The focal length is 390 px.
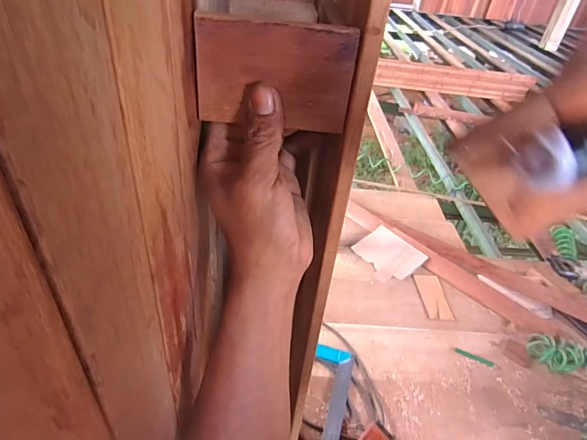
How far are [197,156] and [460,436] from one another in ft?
3.051

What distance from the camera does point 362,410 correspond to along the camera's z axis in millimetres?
919

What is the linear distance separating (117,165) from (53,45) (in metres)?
0.053

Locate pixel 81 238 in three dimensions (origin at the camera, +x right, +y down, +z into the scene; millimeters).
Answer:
(-68, 6, 126)

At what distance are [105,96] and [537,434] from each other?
1137 millimetres

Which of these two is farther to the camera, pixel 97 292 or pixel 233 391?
pixel 233 391

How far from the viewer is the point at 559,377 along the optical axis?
1.042 m

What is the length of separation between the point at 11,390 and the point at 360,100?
22.2cm

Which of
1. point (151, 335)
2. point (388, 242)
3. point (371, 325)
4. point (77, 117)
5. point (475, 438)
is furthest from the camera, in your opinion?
point (388, 242)

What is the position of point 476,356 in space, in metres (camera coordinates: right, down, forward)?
(0.498, 0.372, 1.071)

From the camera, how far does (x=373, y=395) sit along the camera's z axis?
3.137 feet

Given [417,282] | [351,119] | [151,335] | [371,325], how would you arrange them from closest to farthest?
[151,335]
[351,119]
[371,325]
[417,282]

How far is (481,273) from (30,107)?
4.548ft

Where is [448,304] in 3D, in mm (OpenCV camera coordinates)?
(479, 262, 1214)

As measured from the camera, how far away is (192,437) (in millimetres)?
280

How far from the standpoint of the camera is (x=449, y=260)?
1.340 metres

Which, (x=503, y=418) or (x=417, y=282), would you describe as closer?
(x=503, y=418)

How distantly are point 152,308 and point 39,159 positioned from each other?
0.410 ft

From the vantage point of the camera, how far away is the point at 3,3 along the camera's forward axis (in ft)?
0.274

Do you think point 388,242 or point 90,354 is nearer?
point 90,354

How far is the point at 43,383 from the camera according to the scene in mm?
111

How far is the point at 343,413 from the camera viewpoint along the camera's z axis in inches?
35.82

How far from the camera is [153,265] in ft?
0.669
